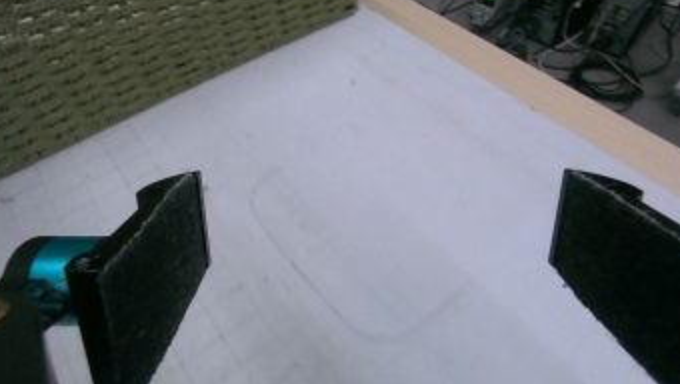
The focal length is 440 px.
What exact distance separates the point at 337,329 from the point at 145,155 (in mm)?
193

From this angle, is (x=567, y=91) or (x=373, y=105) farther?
(x=567, y=91)

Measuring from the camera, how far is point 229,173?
12.12 inches

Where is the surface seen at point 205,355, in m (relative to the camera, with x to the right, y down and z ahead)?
(-0.071, 0.086, 0.231)

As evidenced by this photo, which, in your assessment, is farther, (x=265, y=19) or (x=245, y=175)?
(x=265, y=19)

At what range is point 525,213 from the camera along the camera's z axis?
286mm

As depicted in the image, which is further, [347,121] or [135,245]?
[347,121]

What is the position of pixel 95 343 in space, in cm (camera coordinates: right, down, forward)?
(-3.5, 2.2, 6.2)

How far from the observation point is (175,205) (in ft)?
0.276

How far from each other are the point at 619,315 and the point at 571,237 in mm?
19

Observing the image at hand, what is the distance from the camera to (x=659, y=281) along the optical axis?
72mm

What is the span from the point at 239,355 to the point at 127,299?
18.0cm

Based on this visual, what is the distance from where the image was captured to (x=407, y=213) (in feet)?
0.940

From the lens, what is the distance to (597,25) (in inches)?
56.05

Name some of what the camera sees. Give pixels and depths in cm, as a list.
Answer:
- basket (111, 49): 30.1 cm
- white gridded mat (361, 169): 31.0 cm

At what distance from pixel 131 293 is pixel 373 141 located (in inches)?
10.68

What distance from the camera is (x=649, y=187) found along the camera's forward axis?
0.300 meters

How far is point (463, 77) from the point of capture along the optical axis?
374 mm
